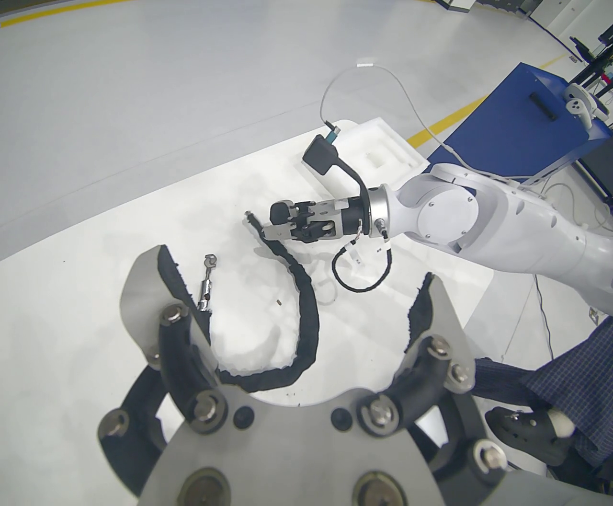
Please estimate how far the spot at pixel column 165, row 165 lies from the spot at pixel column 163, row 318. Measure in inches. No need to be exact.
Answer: 58 inches.
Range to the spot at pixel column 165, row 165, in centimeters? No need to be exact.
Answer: 126 centimeters.
